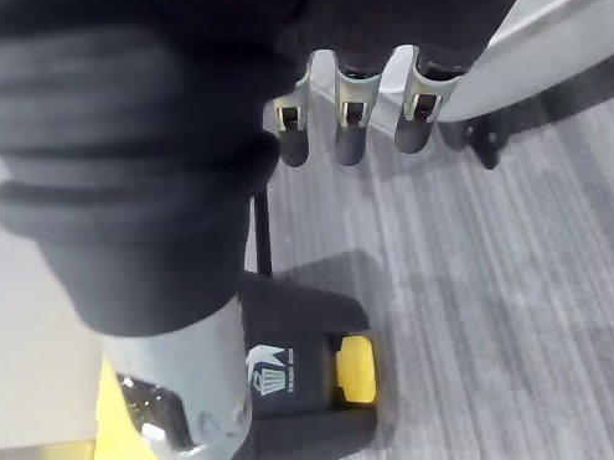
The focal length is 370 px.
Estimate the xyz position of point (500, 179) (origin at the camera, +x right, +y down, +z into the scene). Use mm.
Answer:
(342, -92, 665)

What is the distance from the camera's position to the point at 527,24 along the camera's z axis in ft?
1.12

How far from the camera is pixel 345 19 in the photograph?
6.1 cm

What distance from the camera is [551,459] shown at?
525 millimetres

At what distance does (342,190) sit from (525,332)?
0.51 m

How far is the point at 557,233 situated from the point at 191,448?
0.66 meters

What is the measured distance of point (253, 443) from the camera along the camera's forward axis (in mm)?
491

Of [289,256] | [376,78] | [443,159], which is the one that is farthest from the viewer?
[289,256]

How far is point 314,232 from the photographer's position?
99.0 cm

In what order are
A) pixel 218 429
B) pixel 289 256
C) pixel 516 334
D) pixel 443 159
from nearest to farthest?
pixel 218 429 → pixel 516 334 → pixel 443 159 → pixel 289 256

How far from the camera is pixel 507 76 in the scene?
40.4 cm

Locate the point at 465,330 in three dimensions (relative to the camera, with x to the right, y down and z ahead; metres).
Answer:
(0.274, 0.172, 0.652)

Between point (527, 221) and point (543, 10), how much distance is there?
1.216 feet

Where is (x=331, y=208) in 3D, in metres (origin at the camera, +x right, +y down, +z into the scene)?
(0.064, -0.057, 0.959)

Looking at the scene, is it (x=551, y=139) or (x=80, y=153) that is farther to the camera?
(x=551, y=139)

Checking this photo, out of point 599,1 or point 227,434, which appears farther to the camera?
point 599,1

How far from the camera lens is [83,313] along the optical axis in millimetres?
53

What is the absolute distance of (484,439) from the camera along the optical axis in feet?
1.94

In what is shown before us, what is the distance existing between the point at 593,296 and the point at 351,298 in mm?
441

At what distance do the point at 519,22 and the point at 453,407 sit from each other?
571 millimetres

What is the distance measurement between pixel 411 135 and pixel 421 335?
0.61 meters

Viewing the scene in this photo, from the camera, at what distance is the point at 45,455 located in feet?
1.92

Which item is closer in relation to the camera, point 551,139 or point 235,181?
point 235,181
